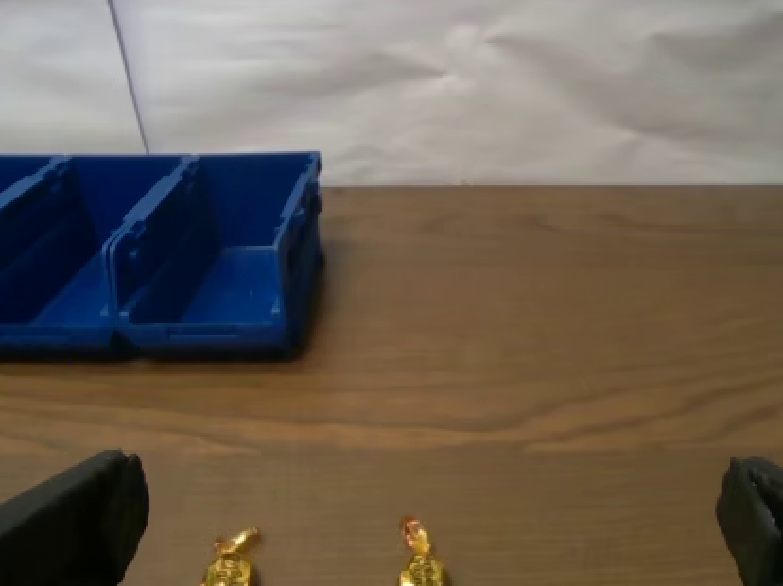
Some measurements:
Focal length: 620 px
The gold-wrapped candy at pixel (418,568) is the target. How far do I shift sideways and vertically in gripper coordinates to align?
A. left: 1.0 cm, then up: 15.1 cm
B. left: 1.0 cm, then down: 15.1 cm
B. left: 1.0 cm, then down: 15.1 cm
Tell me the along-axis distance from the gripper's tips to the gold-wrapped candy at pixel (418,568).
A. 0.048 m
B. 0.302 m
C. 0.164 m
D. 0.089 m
D. 0.089 m
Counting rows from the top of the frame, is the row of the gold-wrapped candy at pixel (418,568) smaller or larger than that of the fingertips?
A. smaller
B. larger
B. larger
